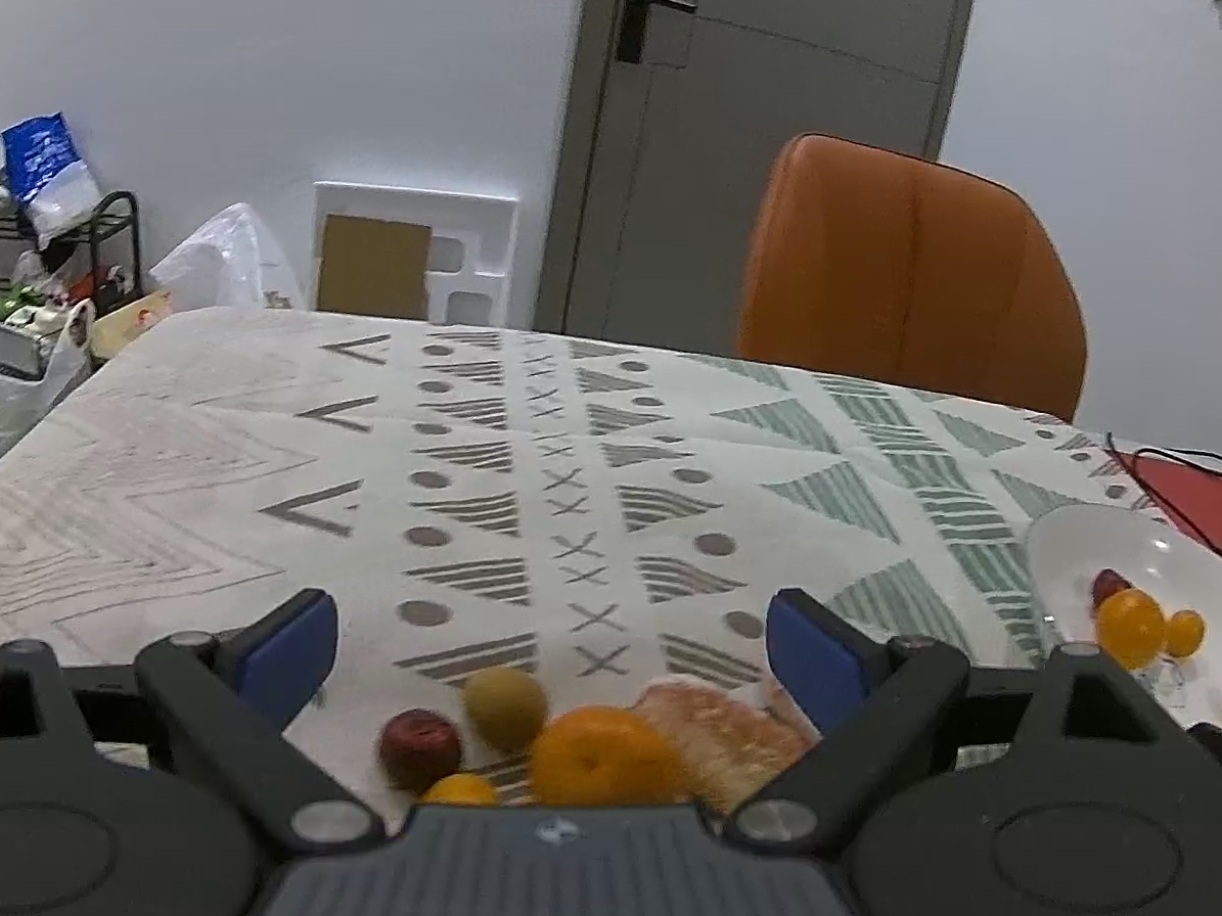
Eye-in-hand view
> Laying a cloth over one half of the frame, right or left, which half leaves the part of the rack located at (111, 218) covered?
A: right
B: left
B
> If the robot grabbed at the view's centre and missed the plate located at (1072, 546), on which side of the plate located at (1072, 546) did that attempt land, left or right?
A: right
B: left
B
